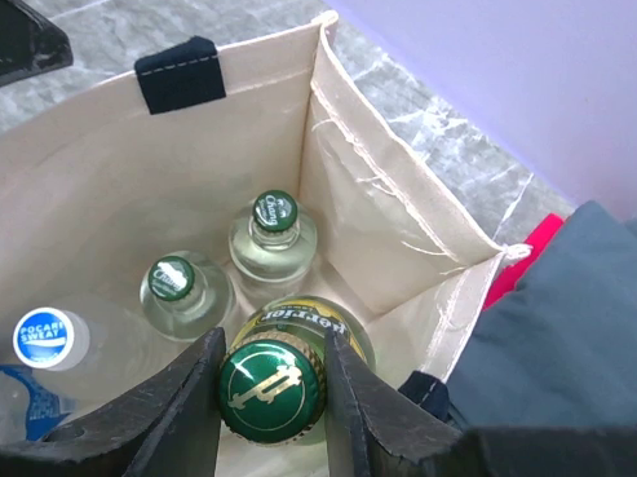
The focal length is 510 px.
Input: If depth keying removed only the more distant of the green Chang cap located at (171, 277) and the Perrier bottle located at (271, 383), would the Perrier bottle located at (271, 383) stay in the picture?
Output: Yes
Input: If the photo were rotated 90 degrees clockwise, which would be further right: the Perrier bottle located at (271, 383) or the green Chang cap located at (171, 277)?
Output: The green Chang cap
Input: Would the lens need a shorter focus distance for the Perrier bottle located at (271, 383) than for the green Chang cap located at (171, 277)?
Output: Yes
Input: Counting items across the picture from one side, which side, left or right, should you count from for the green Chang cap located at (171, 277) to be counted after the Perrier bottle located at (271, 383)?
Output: Right
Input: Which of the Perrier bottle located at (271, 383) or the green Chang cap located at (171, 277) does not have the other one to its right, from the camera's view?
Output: The Perrier bottle
